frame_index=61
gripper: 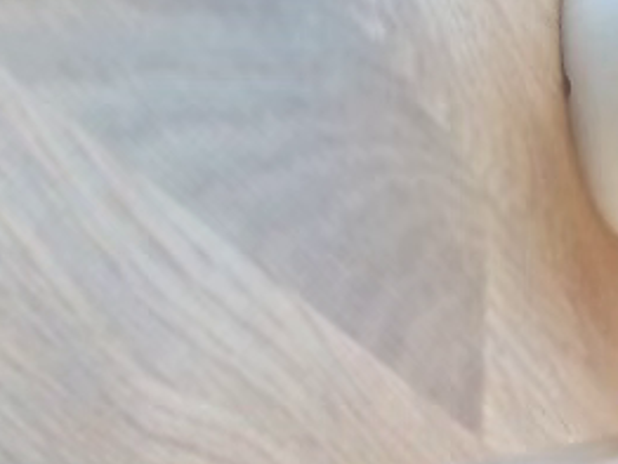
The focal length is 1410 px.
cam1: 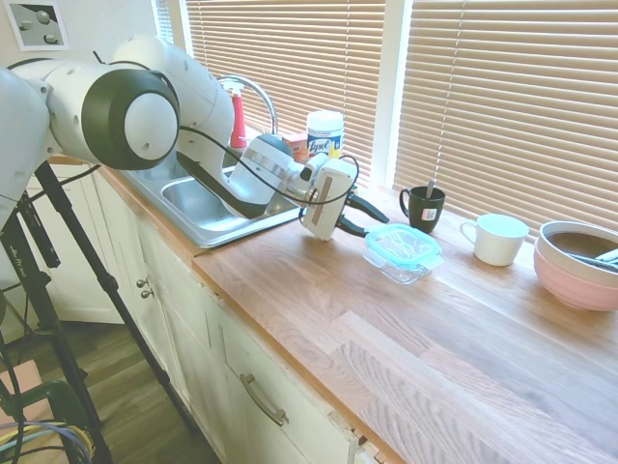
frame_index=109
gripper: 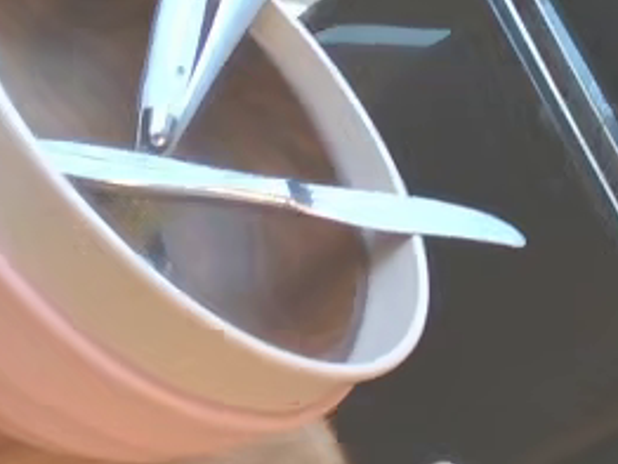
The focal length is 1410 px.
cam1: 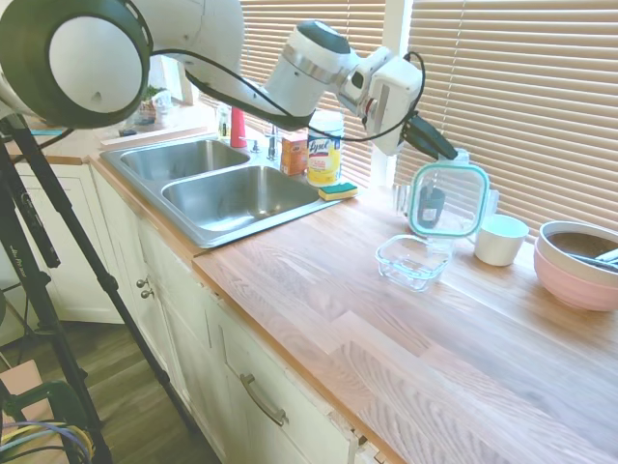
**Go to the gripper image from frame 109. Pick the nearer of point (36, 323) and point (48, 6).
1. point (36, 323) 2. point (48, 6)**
1.

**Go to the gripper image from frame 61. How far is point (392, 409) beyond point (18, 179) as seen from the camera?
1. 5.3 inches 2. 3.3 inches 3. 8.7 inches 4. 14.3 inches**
2.

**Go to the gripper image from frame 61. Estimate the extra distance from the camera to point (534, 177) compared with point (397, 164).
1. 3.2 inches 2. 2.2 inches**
1.

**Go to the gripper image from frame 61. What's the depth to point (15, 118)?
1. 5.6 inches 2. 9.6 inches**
1.

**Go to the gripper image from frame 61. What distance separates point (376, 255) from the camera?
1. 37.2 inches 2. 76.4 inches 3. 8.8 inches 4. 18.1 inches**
3.

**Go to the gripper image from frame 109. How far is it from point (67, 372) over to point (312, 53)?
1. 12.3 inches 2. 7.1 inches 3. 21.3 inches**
2.

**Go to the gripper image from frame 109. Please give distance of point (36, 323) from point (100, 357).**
0.7 inches

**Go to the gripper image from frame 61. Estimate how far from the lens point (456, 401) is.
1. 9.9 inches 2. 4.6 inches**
1.

